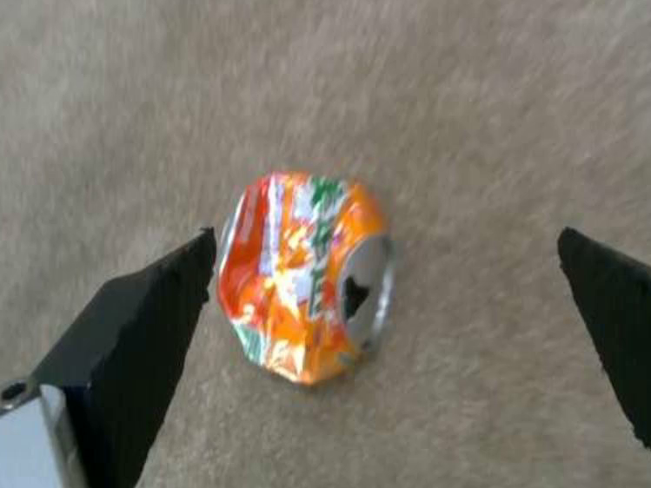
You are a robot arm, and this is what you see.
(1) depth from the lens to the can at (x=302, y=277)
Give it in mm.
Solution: 243mm
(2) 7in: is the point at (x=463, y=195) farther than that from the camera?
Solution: yes
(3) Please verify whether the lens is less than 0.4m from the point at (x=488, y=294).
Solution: yes
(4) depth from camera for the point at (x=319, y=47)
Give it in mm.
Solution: 366mm
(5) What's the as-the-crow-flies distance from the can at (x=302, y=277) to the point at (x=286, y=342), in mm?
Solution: 29mm
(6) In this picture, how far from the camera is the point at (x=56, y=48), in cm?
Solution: 58.7cm
